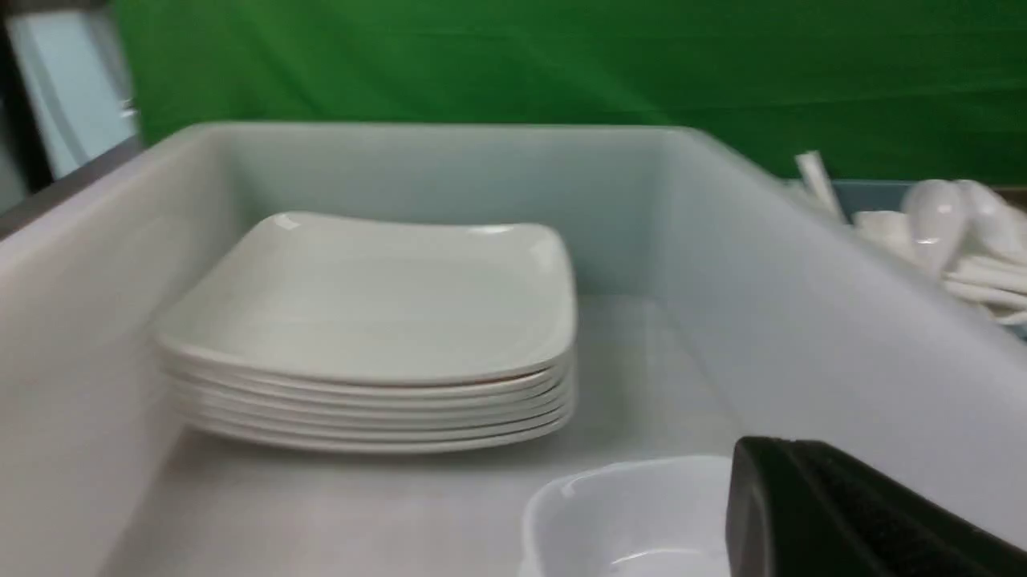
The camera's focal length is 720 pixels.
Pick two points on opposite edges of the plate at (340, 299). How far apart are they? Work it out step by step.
Actual size ~ 24.9 cm
Edge pixels: (190, 290), (575, 310)
Size in the image = sqrt((575 - 190)**2 + (310 - 290)**2) = 386 px
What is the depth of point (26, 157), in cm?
87.6
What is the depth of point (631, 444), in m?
0.446
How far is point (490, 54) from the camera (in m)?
0.629
